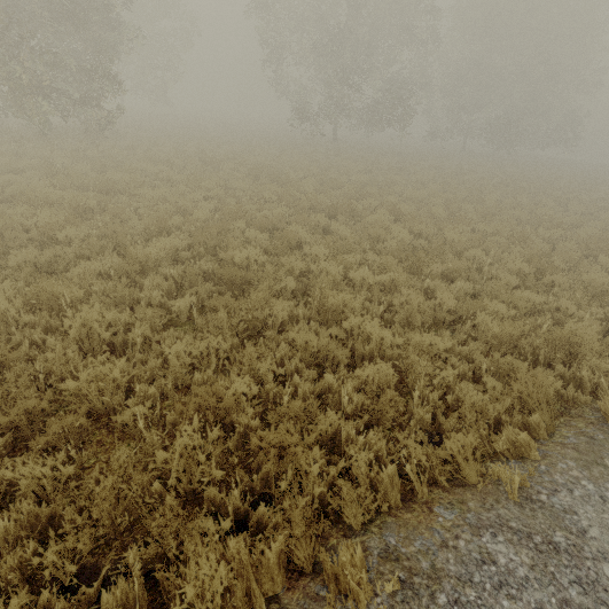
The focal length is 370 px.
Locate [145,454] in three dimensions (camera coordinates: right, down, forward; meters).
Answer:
(-1.62, 1.53, 3.87)

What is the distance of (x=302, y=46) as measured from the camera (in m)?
29.6

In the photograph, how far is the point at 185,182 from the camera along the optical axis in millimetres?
13312

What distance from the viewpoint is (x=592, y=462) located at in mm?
3672

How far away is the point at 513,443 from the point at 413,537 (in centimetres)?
175

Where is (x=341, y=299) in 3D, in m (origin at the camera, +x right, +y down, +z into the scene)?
(0.60, -0.08, 5.86)

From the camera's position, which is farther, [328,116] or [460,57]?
[460,57]

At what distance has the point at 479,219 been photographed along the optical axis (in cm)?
1268

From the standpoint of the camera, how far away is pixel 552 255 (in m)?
9.85

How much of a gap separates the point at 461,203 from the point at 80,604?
16942mm

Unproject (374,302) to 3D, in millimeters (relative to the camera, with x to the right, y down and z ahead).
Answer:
(1305, -54, 6775)

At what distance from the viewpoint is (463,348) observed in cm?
568

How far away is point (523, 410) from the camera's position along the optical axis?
447 centimetres

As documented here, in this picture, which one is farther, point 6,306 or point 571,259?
point 571,259

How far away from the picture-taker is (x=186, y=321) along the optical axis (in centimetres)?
606

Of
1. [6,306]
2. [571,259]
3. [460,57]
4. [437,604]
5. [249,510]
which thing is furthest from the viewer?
[460,57]

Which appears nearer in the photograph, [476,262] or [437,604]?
[437,604]

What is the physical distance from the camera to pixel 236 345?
5.37m

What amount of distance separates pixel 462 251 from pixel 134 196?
9818 millimetres

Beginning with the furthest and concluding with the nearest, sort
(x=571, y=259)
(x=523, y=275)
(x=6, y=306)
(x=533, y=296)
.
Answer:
(x=571, y=259), (x=523, y=275), (x=533, y=296), (x=6, y=306)

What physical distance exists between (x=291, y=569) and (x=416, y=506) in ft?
4.07
